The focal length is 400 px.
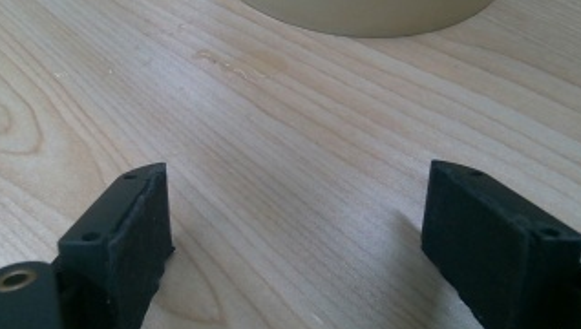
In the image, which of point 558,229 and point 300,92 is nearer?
point 558,229

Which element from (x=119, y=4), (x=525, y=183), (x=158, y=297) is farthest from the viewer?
(x=119, y=4)

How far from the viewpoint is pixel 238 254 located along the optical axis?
0.10 m

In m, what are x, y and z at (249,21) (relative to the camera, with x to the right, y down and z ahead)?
(-0.016, -0.054, 0.147)

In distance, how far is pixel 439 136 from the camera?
125 millimetres

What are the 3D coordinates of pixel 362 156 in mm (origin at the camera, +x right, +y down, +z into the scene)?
(21, -2, 120)

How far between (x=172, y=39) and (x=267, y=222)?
7.8 cm

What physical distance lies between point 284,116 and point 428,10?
0.206 ft

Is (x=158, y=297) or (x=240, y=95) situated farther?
(x=240, y=95)

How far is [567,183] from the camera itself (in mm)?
119

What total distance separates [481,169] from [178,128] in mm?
92

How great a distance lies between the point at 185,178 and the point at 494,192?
0.08 metres

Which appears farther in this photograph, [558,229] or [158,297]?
[158,297]

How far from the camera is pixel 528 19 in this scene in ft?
0.50

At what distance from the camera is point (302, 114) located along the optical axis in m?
0.13

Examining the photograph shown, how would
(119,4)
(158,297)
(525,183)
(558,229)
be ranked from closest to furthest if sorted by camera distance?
(558,229) < (158,297) < (525,183) < (119,4)

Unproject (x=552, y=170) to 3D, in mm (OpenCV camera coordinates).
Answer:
(76, 2, 121)

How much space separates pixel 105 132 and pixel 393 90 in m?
0.09

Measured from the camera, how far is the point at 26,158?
0.11 metres

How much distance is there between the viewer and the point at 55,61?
5.23 inches

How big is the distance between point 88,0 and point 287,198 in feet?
0.37

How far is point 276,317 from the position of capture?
0.317 ft

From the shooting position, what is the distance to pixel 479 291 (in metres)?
0.07
